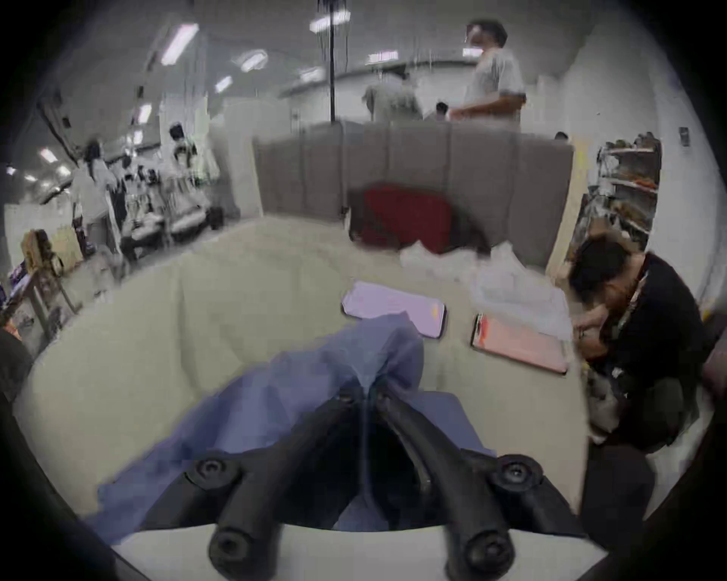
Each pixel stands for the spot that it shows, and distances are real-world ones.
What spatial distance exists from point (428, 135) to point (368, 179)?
0.21m

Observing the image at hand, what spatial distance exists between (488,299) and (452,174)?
0.32 metres

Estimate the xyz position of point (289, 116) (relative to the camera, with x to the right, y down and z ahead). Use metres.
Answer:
(-1.061, -2.476, 2.274)

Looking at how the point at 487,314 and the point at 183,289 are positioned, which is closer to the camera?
the point at 487,314

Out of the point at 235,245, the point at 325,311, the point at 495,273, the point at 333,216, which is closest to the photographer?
the point at 325,311

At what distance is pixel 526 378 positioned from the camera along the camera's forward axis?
0.696ft

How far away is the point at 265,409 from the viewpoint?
0.547ft

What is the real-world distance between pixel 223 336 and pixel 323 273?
0.22 meters

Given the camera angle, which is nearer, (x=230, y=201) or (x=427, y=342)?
(x=427, y=342)

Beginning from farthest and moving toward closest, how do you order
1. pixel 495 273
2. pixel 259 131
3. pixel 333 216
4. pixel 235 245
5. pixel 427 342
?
pixel 259 131 > pixel 333 216 > pixel 235 245 > pixel 495 273 > pixel 427 342

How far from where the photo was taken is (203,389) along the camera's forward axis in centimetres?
19.5

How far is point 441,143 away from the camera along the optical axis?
427mm

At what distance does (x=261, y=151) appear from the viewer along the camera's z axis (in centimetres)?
70.0

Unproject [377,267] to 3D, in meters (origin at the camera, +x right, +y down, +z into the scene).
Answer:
(0.027, -0.049, 0.442)

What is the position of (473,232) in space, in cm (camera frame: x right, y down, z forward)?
(26.6, -14.4, 47.4)

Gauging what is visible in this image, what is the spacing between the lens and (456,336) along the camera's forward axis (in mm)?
282

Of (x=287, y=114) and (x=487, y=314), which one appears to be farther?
(x=287, y=114)

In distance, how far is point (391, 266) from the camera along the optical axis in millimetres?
442

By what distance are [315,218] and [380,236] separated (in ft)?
1.13

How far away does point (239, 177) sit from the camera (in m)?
2.20

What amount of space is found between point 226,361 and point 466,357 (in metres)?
0.31

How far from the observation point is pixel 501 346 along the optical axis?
25.3 cm

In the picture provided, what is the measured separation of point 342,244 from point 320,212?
253mm
